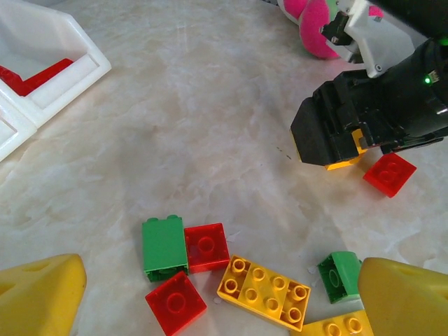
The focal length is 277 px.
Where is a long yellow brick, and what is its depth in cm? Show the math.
Pixel: (264, 291)
Endpoints: (223, 274), (305, 310)
Span in pixels = √((305 - 223)² + (310 - 274)²) = 90 px
Real span ≈ 6.3 cm
Distance from the camera = focal length × real span / span in pixels = 277 × 6.3 / 90 = 19.4 cm
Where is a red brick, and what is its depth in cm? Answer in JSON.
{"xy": [389, 174], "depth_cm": 26.8}
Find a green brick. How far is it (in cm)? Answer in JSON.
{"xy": [164, 247], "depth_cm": 20.4}
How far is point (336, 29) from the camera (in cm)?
22.4
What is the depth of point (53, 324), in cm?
7.9
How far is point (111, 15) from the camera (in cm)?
46.6
